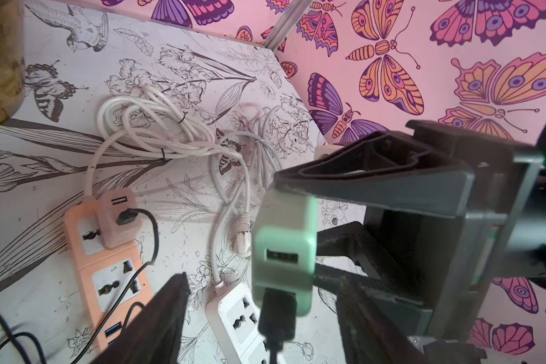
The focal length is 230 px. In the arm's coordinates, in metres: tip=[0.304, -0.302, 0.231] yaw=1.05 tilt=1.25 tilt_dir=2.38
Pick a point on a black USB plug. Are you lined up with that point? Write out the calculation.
Black USB plug: pixel (276, 315)
Spot straight below the gripper: (256, 290)
Error right in the picture ≈ 0.006 m
Error up in the picture ≈ -0.009 m
Picture right, in the arm's axes = (cos(yaw), sin(yaw)) = (cos(1.05), sin(1.05)) = (0.498, 0.867)
Picture up, in the arm's axes = (-sin(yaw), cos(yaw)) = (-0.867, 0.498)
Move = error right × picture right + error up × picture up = 0.006 × (0.498, 0.867) + (-0.009) × (-0.867, 0.498) = (0.011, 0.001) m
Goal = tip + move = (0.304, -0.302) + (0.011, 0.001) = (0.315, -0.301) m
Distance to move = √(0.011² + 0.001²) = 0.011 m
Lined up (within 0.02 m)? 0.011 < 0.02, so yes
